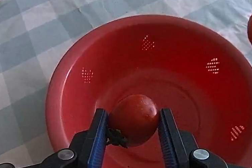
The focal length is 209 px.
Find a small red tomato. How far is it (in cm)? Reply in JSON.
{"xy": [135, 121], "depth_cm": 10.6}
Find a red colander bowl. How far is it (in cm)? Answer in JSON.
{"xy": [78, 62], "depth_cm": 20.4}
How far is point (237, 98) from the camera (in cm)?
19.6
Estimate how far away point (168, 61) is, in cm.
25.3
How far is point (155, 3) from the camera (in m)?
0.347
